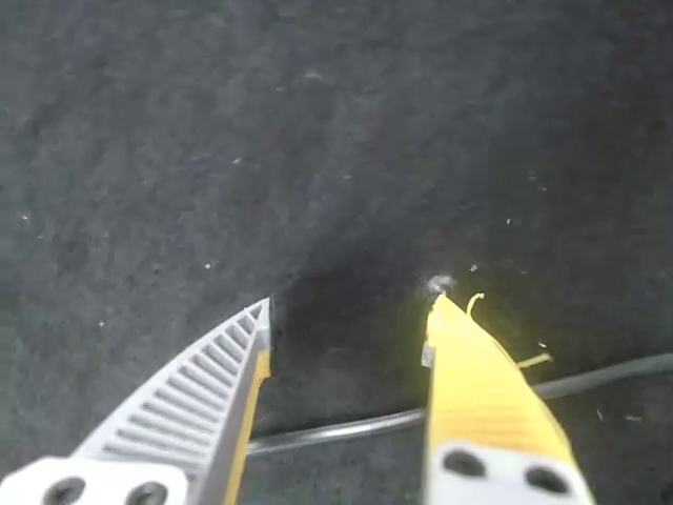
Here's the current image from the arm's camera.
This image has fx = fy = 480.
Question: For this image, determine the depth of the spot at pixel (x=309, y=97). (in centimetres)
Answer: 13.0 cm

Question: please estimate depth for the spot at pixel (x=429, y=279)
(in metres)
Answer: 0.135 m

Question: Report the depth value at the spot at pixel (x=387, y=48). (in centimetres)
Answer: 12.7 cm

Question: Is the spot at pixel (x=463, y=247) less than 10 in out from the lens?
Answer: yes

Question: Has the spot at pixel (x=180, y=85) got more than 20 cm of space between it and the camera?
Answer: no

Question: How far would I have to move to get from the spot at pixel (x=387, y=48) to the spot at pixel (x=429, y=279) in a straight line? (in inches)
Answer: 2.5 in

